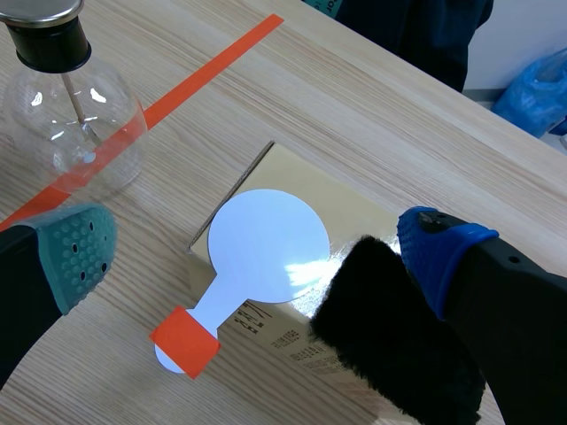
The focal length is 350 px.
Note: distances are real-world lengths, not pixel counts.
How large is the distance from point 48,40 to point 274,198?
0.154m

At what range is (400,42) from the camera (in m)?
0.546

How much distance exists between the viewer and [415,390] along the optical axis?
0.173 m

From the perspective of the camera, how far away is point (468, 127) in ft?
1.486

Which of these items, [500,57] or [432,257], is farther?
[500,57]

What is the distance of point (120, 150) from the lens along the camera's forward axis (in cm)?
27.0

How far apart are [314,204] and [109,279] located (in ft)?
0.578

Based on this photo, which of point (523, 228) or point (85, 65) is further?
point (523, 228)

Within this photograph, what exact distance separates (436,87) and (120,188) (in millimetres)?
422

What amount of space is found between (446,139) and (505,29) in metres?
1.322

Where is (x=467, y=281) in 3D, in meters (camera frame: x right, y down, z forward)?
(0.044, 0.018, 0.086)

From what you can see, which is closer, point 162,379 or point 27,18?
point 27,18

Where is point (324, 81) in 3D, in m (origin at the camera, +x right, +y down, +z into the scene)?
(0.045, -0.162, 0.436)

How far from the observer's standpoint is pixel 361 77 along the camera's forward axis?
0.454m

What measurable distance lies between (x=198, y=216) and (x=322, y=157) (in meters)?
0.147

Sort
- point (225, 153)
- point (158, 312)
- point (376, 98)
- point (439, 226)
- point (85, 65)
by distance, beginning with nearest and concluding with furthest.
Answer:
point (439, 226), point (85, 65), point (158, 312), point (225, 153), point (376, 98)

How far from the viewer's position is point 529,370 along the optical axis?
6.6cm

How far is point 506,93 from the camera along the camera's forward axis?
5.379 feet

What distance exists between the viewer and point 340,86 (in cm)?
43.7

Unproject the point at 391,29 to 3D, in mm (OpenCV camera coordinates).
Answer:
(156, -276, 524)

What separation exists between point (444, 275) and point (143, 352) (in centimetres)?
23.9

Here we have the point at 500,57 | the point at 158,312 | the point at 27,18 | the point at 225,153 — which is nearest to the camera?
the point at 27,18

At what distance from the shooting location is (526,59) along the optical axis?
5.109 ft
